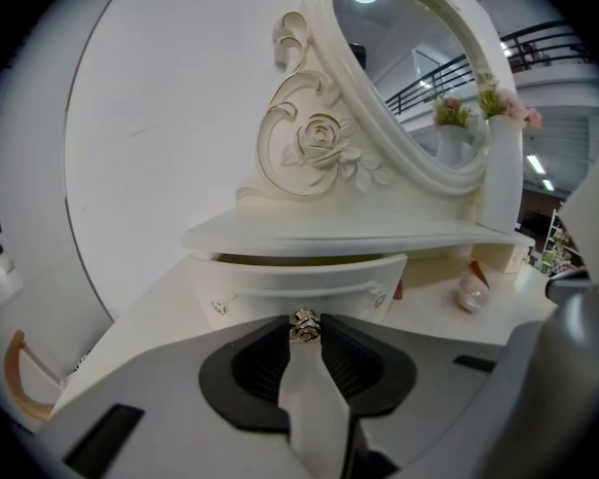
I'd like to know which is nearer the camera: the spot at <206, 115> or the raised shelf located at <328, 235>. raised shelf located at <328, 235>
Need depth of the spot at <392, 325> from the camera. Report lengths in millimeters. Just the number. 128
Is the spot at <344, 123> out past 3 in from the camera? Yes.
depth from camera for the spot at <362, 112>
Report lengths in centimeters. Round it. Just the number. 17
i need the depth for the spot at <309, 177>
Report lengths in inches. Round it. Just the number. 8
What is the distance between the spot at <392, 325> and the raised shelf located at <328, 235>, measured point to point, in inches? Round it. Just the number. 5
